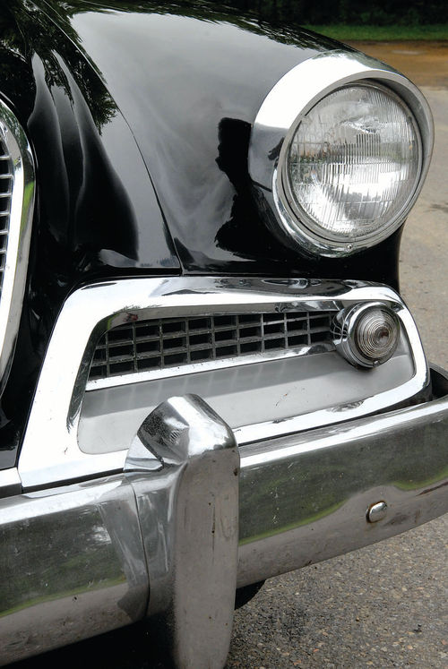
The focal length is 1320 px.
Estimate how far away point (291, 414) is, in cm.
143.4
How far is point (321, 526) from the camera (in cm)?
138.9
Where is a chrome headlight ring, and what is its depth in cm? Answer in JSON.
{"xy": [287, 126], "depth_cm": 138.8}
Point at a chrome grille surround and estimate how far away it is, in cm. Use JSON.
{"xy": [180, 302], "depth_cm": 138.1}
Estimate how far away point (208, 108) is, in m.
1.439
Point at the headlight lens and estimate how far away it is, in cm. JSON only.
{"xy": [353, 164], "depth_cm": 144.9}
